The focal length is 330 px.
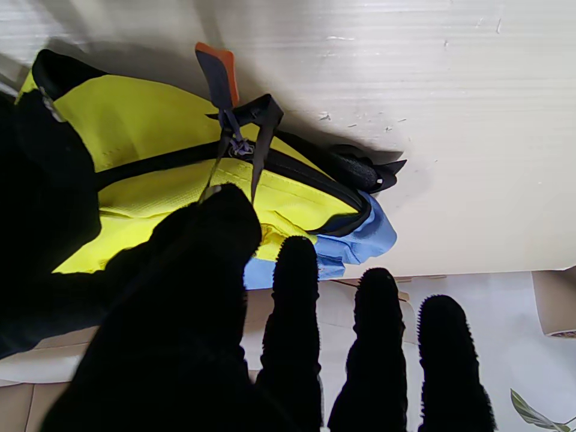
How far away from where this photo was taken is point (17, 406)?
0.667 meters

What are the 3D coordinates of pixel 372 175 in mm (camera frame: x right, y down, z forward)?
(67, -32, 257)

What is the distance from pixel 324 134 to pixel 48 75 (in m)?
0.171

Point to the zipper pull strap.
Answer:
(241, 129)

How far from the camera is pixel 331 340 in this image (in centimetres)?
67.3

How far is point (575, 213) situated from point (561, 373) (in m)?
0.465

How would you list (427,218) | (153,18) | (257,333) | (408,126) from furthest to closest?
(257,333) > (427,218) > (408,126) > (153,18)

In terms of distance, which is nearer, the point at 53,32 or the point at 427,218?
the point at 53,32

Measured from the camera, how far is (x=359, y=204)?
253mm

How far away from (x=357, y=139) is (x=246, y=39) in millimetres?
116

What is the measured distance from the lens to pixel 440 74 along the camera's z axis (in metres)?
0.198

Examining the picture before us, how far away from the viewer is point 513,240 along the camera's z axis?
483 millimetres

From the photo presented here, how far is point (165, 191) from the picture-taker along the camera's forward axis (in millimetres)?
185

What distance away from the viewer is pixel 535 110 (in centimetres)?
22.6

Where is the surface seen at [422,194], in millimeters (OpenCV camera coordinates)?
(141, -23, 340)

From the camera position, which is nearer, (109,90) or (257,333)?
(109,90)

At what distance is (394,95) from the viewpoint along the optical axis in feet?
0.701

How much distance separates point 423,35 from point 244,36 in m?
0.095
